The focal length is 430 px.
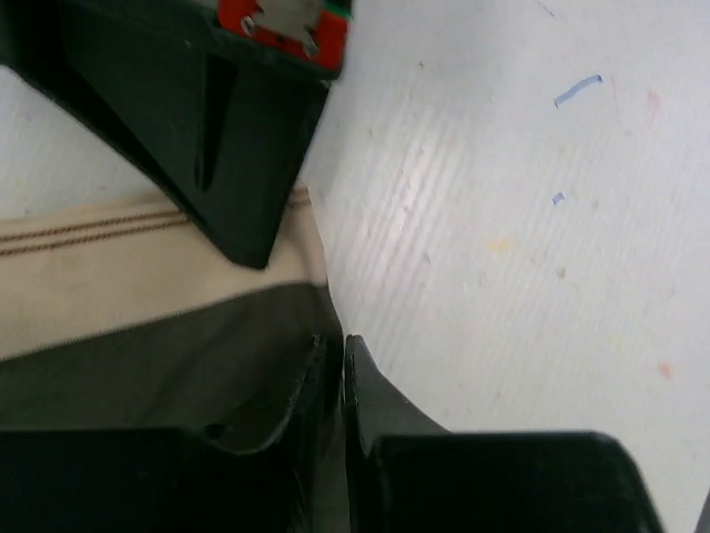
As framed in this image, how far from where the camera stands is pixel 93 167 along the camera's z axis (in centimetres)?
14.4

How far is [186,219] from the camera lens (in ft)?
0.486

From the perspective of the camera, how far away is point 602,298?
0.186m

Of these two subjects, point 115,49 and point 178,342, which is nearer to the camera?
point 115,49

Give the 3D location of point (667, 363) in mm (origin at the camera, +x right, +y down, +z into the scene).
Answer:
(140, 43, 196)

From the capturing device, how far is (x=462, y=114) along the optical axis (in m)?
0.167

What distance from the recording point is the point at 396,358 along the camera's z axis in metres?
0.171

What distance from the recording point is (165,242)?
0.147 m

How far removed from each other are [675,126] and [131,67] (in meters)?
0.209

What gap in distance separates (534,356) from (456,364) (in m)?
0.035

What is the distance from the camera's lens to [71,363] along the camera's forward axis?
0.145 m

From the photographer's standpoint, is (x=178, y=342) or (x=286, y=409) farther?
(x=178, y=342)

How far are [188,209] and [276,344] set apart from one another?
0.061 metres

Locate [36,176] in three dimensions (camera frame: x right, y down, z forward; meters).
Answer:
(-0.108, -0.031, 0.141)

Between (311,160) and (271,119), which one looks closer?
(271,119)

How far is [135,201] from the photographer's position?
147 mm

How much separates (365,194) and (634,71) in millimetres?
127

